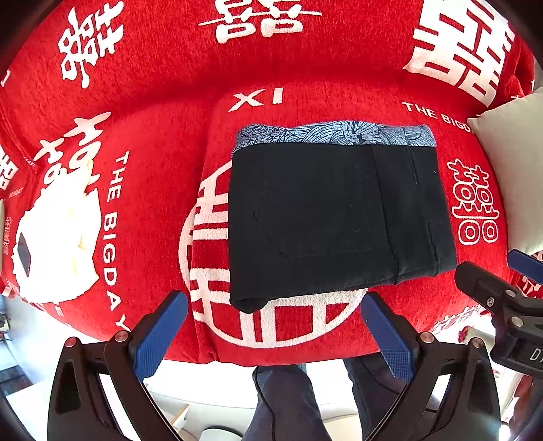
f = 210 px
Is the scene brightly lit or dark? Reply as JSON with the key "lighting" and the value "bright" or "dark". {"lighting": "bright"}
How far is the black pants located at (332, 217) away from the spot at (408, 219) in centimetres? 9.5 cm
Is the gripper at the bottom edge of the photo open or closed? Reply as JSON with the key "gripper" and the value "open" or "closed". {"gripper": "open"}
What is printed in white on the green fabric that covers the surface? The fabric is red, not green, and it has white Chinese-style characters and English words printed on it.
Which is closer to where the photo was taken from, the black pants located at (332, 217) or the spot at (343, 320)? the black pants located at (332, 217)
